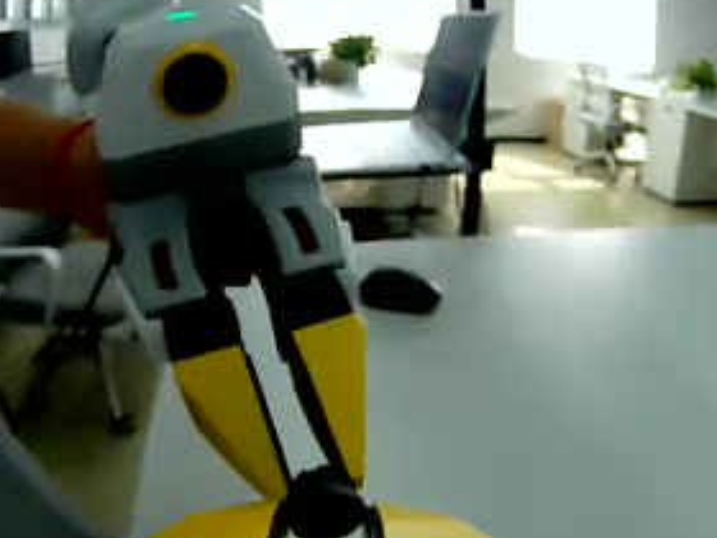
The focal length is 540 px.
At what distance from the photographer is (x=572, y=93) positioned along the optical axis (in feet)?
14.179

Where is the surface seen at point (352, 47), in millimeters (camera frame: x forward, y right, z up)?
(3037, -22, 1306)

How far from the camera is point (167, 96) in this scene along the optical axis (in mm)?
173

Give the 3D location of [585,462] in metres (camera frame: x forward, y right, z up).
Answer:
(0.405, 0.190, -0.160)

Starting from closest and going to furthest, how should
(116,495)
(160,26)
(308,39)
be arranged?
(160,26) < (116,495) < (308,39)

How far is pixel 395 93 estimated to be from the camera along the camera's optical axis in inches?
104.70

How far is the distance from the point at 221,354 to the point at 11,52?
9.980 ft

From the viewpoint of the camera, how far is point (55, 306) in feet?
4.155

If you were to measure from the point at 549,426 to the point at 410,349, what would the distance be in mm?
170

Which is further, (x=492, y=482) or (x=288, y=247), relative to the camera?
(x=492, y=482)

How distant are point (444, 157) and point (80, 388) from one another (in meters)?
1.388

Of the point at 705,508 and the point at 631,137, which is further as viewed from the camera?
the point at 631,137

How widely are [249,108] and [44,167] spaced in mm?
155

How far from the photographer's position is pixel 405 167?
826 millimetres

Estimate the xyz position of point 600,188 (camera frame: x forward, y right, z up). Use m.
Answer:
(3.841, 1.853, 0.595)

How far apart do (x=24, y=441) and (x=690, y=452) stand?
1.618 m

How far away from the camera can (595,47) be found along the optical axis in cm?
442.9

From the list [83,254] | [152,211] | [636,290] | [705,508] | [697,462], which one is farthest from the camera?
[83,254]

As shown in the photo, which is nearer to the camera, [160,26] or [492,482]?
[160,26]

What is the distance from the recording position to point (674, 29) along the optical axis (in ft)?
14.522

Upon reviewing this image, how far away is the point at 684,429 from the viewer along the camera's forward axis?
1.410 ft

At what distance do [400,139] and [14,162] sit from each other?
783 mm

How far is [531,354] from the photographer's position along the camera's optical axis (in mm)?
551
